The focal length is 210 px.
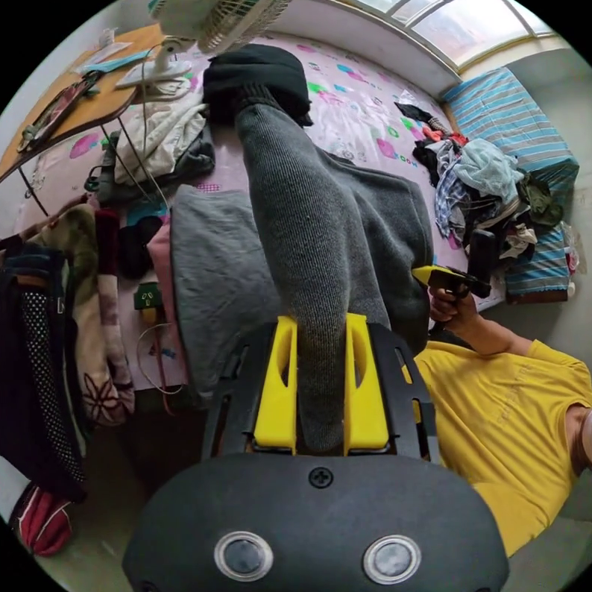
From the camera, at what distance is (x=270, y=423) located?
6.3 cm

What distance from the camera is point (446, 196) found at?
1.120 metres

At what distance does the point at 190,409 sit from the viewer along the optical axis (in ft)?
1.992

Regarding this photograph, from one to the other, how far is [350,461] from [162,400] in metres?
0.784

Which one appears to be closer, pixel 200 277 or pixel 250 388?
pixel 250 388

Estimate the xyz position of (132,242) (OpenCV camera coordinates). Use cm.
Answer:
(-56.1, -19.5, 59.0)

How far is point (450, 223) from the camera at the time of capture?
1.177 meters

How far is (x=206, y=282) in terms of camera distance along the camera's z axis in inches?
13.19

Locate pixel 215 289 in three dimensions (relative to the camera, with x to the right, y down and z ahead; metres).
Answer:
(-0.136, -0.013, 0.340)

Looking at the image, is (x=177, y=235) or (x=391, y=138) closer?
(x=177, y=235)

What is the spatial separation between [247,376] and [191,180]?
878 millimetres

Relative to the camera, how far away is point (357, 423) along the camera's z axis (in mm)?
61

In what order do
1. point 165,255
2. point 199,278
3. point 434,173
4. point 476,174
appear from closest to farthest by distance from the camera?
point 199,278 < point 165,255 < point 476,174 < point 434,173

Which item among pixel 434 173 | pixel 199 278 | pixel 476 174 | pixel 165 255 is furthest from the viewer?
pixel 434 173

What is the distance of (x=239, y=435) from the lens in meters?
0.059

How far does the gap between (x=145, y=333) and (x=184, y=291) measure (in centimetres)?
44.2

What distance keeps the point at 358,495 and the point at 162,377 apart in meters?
0.756

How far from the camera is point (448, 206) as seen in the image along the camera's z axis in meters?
1.127

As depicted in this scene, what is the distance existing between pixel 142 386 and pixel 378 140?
1.741 metres

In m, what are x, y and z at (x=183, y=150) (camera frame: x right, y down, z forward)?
(-0.419, -0.540, 0.617)

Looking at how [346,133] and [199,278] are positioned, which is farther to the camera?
[346,133]

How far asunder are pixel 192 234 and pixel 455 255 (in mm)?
1570

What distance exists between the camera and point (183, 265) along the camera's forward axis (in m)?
0.325
